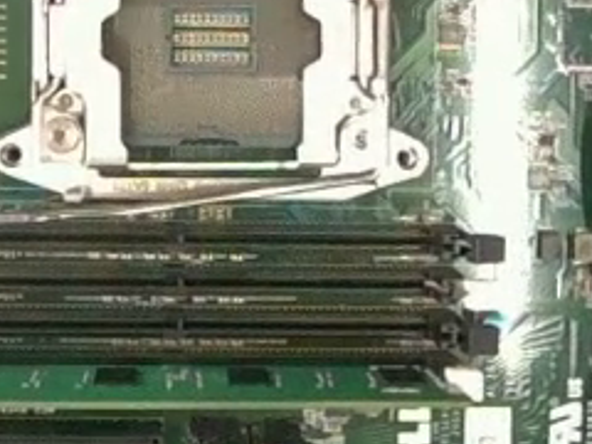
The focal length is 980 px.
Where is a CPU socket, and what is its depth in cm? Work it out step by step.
Position in the image: (210, 8)
Endpoints: (33, 34), (388, 34)
Apparent size = 388 - 33 = 355 px
Physical size ≈ 8.4 cm
Distance = focal length * physical size / apparent size = 980 * 8.4 / 355 = 23.2 cm
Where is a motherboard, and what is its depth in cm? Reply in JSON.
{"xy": [129, 50], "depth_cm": 23.0}
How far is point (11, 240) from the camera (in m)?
0.230
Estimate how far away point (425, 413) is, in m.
0.236
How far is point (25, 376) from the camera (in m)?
0.217
